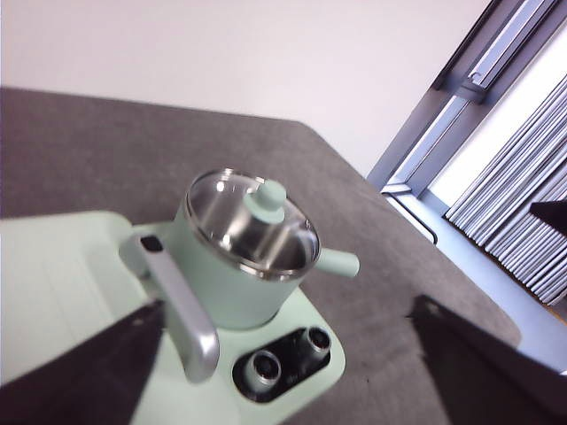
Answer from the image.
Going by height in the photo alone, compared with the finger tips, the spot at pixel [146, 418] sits lower.
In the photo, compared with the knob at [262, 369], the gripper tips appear higher.
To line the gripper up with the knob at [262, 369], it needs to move 2.7 centimeters left.
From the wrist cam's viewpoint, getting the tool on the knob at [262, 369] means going down.
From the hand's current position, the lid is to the left.
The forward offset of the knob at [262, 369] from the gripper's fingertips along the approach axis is 19.6 centimeters.
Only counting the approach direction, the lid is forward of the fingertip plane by 27.8 centimeters.
